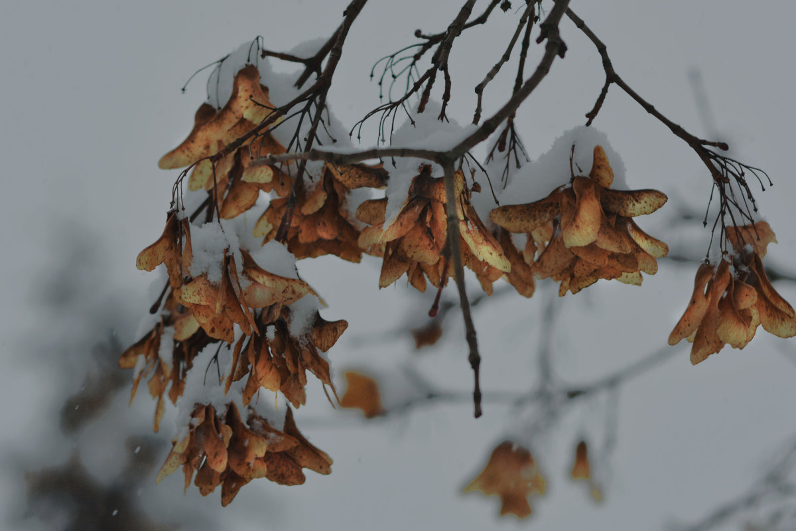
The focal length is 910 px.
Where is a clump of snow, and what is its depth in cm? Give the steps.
Pixel: (558, 166)
Edge pixels: (498, 198), (609, 145)
Apparent size = √((609 − 498)² + (198 − 145)²) = 123 px
True size ≈ 5.7 cm
Depth = focal length × true size ÷ apparent size = 910 × 5.7 ÷ 123 = 42.2 cm
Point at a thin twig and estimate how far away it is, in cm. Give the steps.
Pixel: (459, 280)
Edge pixels: (445, 166), (478, 416)
Apparent size = √((478 − 445)² + (416 − 166)²) = 252 px
True size ≈ 8.6 cm
Depth = focal length × true size ÷ apparent size = 910 × 8.6 ÷ 252 = 31.1 cm
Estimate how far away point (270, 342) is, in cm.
40.9
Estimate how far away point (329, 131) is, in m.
0.52
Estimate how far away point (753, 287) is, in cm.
42.0
